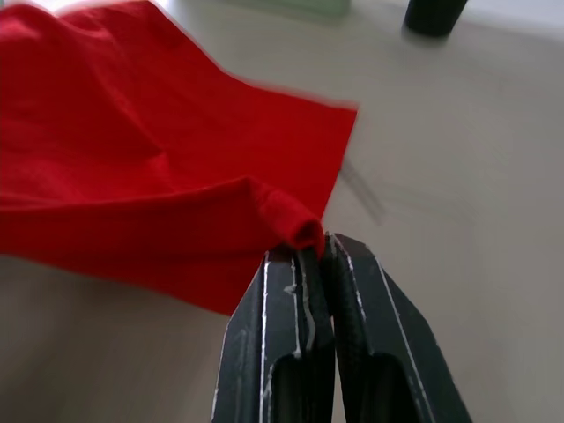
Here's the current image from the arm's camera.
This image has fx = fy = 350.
1. Depth reading at the surface at <257, 322>, in centimeters?
I'd estimate 6.1 cm.
2. how far away is the surface at <393, 39> from the camera in this shot
Report lengths in centimeters.
That's 41.6 cm.
3. How far do you reckon the surface at <176, 34> is from the surface at <121, 56>, in centimeters?
It's about 6.2 cm.
